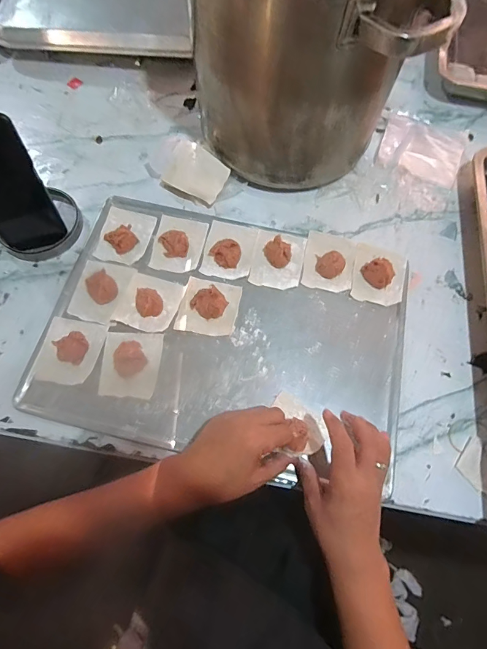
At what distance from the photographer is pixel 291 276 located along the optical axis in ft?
1.71

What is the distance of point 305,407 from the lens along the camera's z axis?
0.45 m

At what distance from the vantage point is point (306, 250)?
0.53 meters

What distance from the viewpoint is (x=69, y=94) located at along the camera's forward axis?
2.206ft

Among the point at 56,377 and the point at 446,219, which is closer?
the point at 56,377

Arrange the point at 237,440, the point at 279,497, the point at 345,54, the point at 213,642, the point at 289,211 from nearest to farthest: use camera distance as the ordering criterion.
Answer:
1. the point at 213,642
2. the point at 237,440
3. the point at 345,54
4. the point at 279,497
5. the point at 289,211

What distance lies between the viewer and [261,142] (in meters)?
0.51

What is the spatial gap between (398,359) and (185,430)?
0.28m

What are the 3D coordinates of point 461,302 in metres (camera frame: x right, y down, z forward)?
(0.303, -0.030, 0.515)

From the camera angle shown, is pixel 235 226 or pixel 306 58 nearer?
pixel 306 58

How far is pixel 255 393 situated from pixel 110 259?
280 mm

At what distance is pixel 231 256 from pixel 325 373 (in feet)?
0.67

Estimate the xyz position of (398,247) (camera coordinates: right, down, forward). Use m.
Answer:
(0.227, -0.113, 0.545)

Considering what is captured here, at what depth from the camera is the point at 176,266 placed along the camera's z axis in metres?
0.52

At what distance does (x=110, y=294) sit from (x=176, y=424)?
19.5 centimetres

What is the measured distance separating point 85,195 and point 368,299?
451 mm

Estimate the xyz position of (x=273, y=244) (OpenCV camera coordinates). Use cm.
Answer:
(4.2, -11.2, 51.8)

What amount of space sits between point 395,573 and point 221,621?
965 millimetres

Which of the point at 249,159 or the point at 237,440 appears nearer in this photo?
the point at 237,440

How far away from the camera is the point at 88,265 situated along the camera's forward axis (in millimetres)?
523

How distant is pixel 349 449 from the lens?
13.99 inches

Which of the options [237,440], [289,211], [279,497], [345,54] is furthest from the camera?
[289,211]

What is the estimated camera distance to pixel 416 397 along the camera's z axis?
18.12 inches
